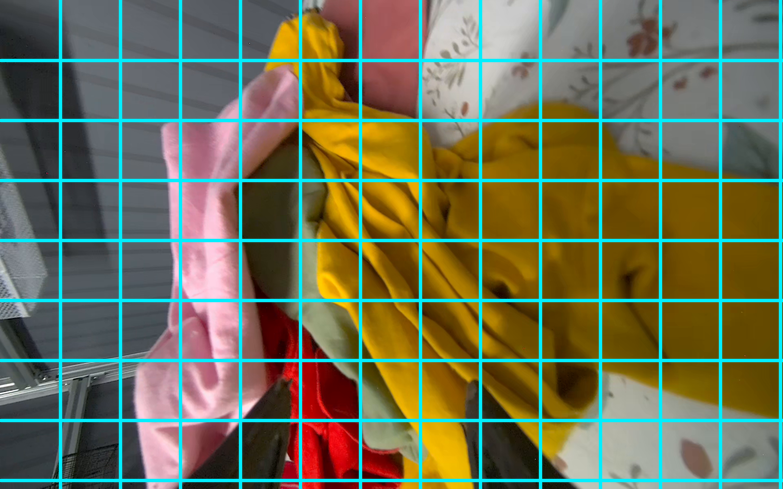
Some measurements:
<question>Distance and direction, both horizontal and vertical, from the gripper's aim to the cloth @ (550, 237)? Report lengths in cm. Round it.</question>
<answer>Just 7 cm right and 4 cm up.</answer>
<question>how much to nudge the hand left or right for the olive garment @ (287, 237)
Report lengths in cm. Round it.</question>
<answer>My estimate is 5 cm left.</answer>
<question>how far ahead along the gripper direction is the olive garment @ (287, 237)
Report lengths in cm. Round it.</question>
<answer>9 cm along the approach axis.</answer>
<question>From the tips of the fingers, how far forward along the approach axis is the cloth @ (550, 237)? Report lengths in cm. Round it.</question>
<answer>3 cm along the approach axis.</answer>
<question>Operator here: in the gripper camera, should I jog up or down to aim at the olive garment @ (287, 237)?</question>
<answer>Up, toward the olive garment @ (287, 237).</answer>
